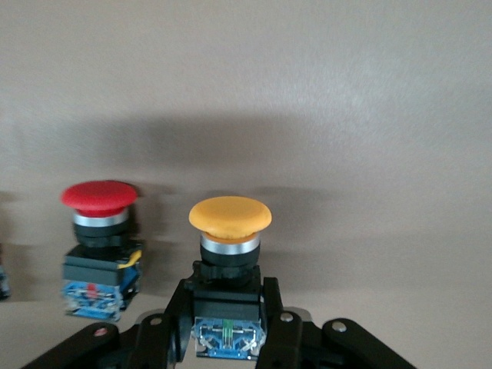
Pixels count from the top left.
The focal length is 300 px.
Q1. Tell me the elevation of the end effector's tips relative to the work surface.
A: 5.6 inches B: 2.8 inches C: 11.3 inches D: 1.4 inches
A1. D

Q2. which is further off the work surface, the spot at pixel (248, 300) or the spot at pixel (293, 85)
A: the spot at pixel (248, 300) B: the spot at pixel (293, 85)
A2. A

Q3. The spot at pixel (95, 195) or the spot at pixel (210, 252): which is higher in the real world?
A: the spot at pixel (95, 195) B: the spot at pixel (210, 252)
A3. B

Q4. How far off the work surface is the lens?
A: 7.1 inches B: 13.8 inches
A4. A

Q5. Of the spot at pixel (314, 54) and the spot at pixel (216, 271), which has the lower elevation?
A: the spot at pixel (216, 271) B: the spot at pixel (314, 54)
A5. B

